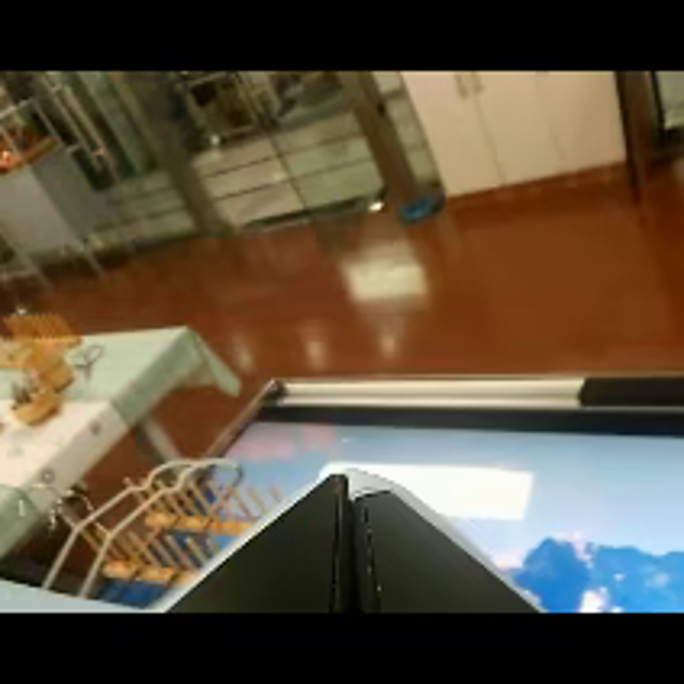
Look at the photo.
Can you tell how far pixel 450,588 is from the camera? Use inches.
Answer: 4.2
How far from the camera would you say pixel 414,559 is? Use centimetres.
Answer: 11.7
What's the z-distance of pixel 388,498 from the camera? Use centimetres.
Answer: 14.5
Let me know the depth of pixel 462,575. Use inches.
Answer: 4.4
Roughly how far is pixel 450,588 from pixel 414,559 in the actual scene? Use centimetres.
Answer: 1.2
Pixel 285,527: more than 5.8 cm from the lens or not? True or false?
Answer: True.
